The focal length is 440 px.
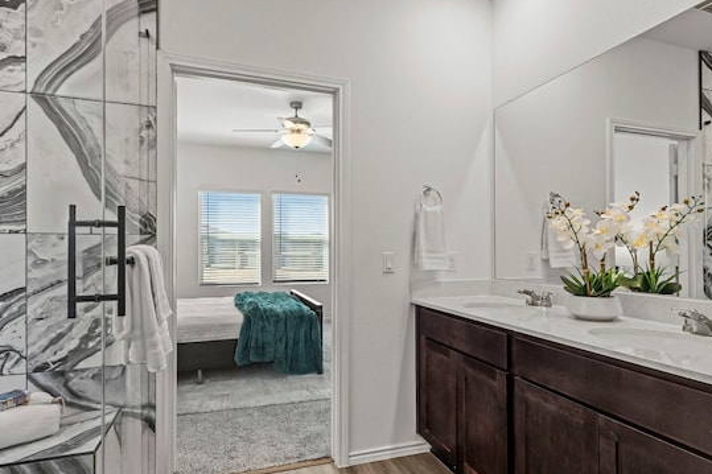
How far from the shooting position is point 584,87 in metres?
2.29

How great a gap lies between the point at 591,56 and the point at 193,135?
5.22 metres

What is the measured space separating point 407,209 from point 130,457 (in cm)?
189

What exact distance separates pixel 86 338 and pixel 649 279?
225 centimetres

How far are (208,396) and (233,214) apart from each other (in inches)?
147

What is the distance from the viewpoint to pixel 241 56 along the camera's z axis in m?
2.39

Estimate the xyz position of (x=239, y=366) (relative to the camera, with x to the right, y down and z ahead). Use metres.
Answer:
(-1.14, 1.27, 4.29)

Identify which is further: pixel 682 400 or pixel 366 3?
pixel 366 3

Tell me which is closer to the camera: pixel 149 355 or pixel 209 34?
pixel 149 355

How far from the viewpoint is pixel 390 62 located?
2.69m

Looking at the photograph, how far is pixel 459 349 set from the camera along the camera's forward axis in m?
2.24

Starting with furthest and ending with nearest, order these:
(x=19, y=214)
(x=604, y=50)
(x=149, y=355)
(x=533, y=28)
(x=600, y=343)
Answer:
(x=533, y=28) → (x=604, y=50) → (x=149, y=355) → (x=600, y=343) → (x=19, y=214)

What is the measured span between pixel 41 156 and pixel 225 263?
5.65m

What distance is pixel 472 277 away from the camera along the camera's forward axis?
2870 mm

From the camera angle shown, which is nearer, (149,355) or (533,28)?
(149,355)

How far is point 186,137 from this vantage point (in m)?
6.28

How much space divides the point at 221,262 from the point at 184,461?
14.6ft

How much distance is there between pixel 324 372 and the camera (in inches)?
168

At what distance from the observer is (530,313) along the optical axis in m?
2.21

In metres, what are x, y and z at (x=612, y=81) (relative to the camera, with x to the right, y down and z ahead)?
(1.23, -0.75, 2.13)

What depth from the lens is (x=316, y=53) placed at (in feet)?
8.32

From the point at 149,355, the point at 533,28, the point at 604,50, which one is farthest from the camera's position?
the point at 533,28

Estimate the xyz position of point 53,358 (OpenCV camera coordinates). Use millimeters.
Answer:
(-909, 366, 1319)
